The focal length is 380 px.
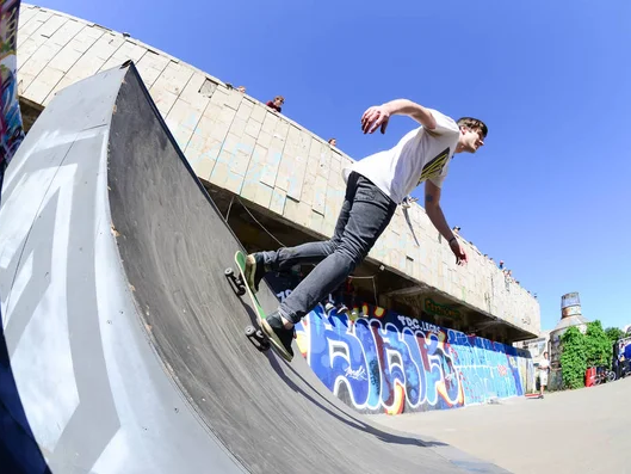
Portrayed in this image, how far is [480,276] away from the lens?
1590 cm

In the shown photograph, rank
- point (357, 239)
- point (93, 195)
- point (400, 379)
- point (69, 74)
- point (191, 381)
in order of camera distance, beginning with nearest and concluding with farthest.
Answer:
point (191, 381) → point (93, 195) → point (357, 239) → point (69, 74) → point (400, 379)

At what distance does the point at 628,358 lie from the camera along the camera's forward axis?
83.6 feet

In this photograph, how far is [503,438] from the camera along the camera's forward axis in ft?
10.0

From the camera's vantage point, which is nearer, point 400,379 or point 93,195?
point 93,195

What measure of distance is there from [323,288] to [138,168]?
1.00m

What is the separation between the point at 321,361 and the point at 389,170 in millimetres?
7258

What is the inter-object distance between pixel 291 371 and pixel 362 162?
1.35 metres

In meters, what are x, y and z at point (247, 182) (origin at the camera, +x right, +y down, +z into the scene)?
(-1.36, -1.10, 7.67)

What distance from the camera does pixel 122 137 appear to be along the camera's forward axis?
1445mm

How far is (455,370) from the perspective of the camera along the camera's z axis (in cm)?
1396

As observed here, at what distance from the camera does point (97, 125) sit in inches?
54.1

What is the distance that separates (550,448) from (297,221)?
6.32 metres

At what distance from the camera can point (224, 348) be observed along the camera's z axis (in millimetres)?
1422

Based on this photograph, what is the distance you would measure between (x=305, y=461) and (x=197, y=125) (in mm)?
7318

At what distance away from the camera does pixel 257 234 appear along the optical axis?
884 cm

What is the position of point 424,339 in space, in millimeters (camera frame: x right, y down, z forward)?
(3694, 3480, 12729)

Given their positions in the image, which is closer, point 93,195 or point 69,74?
point 93,195

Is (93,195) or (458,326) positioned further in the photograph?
(458,326)

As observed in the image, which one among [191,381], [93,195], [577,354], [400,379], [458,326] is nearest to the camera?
[191,381]

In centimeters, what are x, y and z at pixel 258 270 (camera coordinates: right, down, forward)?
(-34, 20, 227)

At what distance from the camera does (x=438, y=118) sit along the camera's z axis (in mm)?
2265

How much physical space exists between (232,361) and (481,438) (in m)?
2.84
